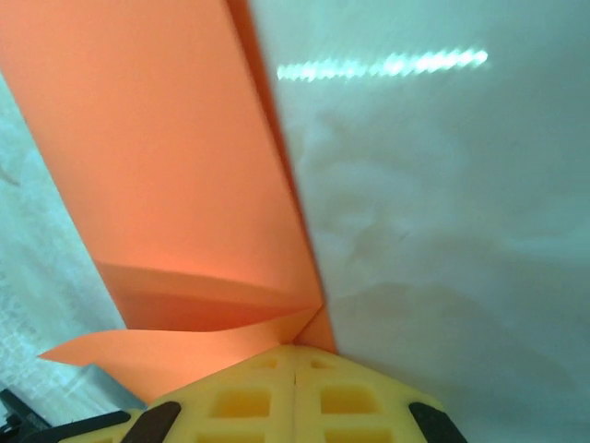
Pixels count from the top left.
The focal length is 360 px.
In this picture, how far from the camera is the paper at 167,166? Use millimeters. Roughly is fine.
85 millimetres.
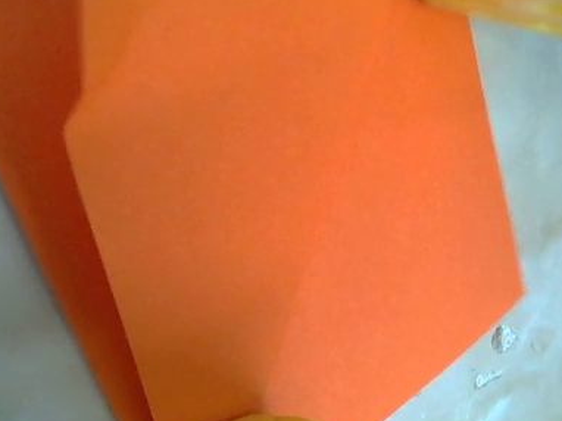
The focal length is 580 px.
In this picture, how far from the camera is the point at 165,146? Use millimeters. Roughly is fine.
79 millimetres.
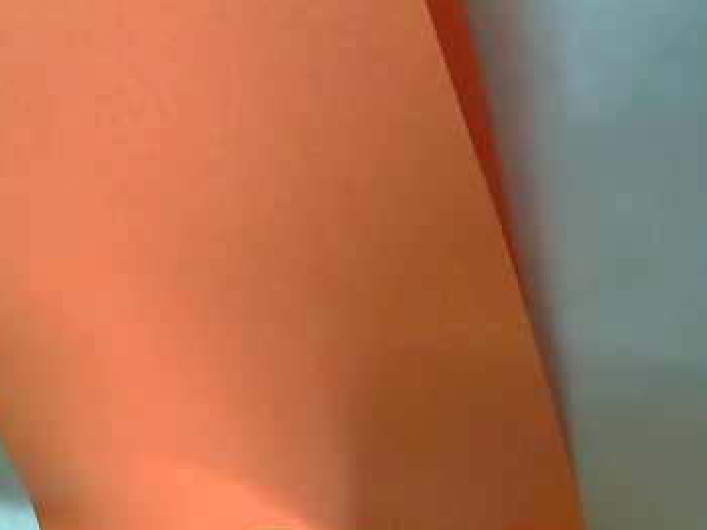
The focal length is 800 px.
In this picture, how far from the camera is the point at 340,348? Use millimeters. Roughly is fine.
85 millimetres.
